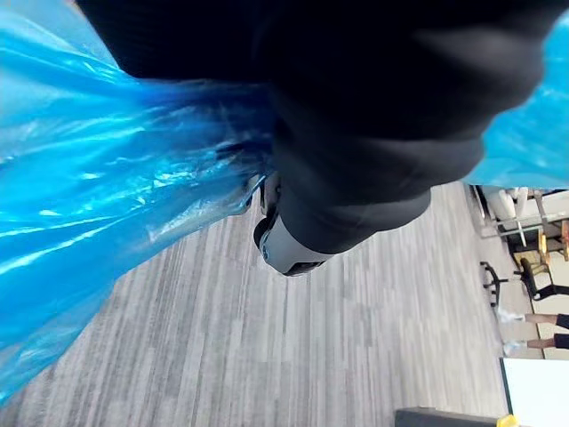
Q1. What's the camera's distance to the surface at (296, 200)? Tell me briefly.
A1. Close to 89 millimeters.

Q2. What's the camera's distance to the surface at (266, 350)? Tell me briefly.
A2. Close to 832 millimeters.

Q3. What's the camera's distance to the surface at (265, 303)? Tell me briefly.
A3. Close to 869 millimeters.

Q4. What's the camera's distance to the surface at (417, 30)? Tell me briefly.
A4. Close to 42 millimeters.

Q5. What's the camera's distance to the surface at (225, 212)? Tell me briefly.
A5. Close to 113 millimeters.

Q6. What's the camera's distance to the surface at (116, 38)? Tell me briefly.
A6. Close to 81 millimeters.

